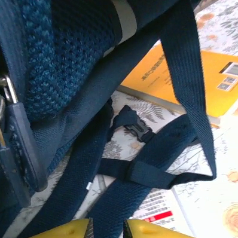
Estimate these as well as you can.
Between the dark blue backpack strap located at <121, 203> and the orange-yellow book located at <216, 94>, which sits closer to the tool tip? the dark blue backpack strap
